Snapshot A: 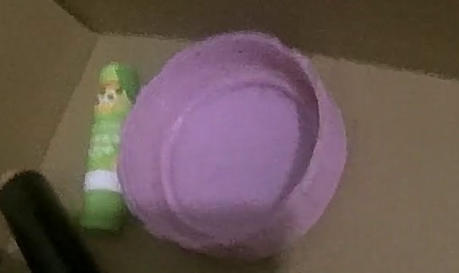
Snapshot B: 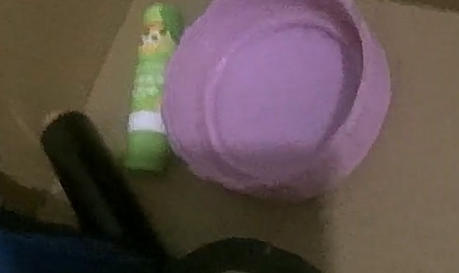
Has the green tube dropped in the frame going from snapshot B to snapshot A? Yes
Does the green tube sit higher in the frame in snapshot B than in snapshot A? Yes
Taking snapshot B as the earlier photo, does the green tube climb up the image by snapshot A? No
